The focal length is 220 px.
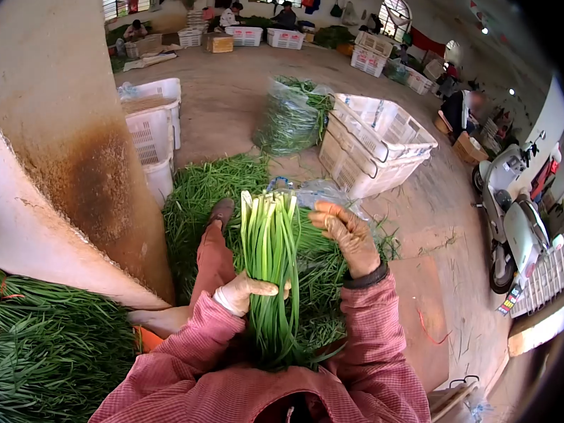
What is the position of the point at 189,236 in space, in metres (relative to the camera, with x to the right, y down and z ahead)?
(-0.394, 0.106, 0.864)

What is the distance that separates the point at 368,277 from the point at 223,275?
34.0 centimetres

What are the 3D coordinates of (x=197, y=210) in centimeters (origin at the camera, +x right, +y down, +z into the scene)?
(-37.7, -0.3, 92.2)

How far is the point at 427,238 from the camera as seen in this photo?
128.4cm

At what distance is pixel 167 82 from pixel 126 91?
12.53 inches

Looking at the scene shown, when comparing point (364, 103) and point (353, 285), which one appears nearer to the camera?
point (353, 285)

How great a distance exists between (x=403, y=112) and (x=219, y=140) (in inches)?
53.33

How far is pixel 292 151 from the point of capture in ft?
4.368

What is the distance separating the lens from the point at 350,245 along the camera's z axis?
288 millimetres

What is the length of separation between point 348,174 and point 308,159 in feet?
1.068

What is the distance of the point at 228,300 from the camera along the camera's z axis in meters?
0.309

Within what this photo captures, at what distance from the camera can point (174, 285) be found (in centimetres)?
74.7

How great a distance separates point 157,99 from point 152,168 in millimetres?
701

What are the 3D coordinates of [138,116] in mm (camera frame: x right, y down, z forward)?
(-744, -516, 883)

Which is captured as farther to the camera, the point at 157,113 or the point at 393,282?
the point at 157,113

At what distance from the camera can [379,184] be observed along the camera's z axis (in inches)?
46.47

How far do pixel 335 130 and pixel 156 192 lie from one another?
961 mm

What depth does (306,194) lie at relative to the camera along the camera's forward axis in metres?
1.037

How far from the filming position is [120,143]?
407mm

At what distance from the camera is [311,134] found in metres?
1.256

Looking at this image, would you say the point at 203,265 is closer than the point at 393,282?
No

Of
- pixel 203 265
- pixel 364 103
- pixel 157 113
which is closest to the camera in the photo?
pixel 203 265

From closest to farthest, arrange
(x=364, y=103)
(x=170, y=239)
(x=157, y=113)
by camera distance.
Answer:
(x=170, y=239)
(x=157, y=113)
(x=364, y=103)
